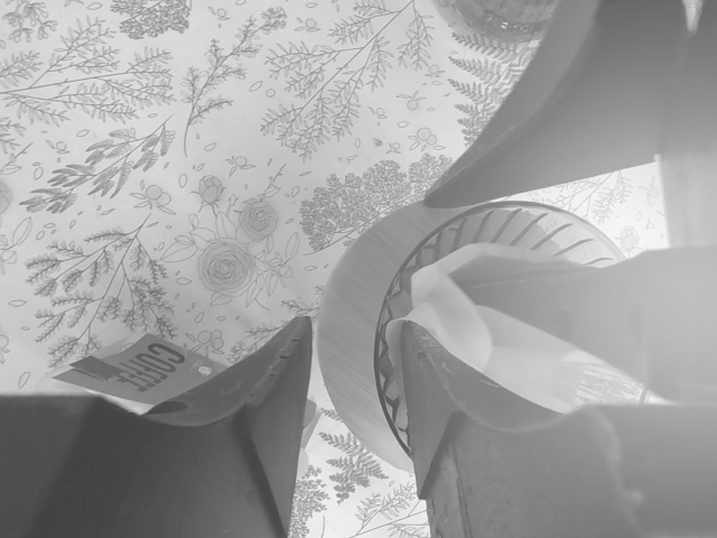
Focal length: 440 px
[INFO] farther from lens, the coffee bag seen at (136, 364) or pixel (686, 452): coffee bag seen at (136, 364)
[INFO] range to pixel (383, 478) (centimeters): 32.5
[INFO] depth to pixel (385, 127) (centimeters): 33.2
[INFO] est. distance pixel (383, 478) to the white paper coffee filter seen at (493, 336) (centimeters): 22.9
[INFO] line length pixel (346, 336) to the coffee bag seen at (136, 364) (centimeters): 13.8
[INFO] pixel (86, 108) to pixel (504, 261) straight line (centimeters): 30.5
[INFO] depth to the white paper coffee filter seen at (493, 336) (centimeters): 14.0
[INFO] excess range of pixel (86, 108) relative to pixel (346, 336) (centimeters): 12.3
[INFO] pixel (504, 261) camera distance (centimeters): 13.9
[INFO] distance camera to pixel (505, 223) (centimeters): 15.0
